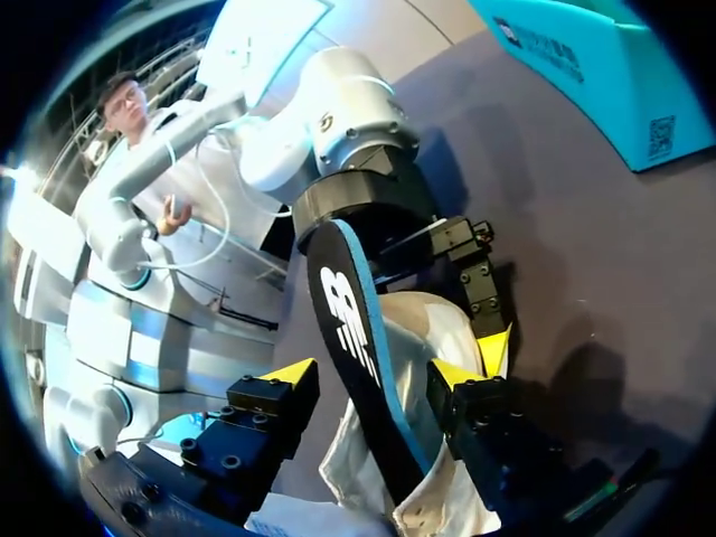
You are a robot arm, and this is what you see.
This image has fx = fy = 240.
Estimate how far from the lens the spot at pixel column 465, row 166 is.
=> ~25 cm
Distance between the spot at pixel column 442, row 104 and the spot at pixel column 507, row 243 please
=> ~30 cm
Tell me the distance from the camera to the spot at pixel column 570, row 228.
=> ~14 cm
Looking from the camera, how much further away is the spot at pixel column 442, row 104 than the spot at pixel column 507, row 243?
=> ~13 cm
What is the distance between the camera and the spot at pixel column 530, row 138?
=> ~18 cm
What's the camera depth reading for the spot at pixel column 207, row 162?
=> ~52 cm
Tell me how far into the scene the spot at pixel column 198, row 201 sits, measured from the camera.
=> ~57 cm
